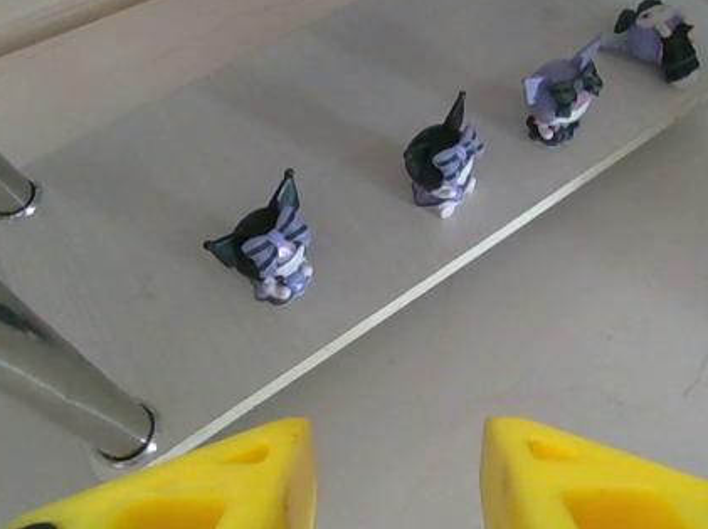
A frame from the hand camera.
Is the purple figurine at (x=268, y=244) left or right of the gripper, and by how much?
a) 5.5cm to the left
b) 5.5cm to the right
a

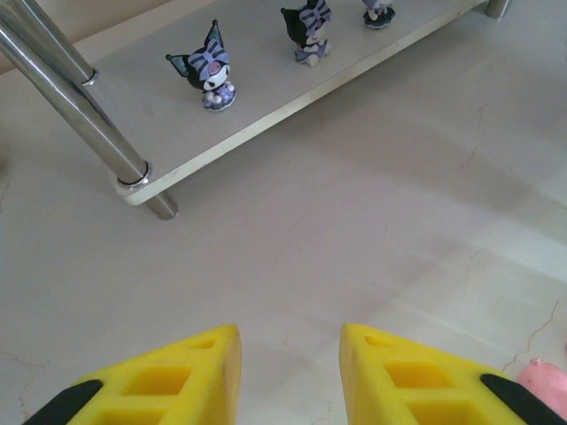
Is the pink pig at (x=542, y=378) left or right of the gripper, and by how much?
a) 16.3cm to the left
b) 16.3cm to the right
b

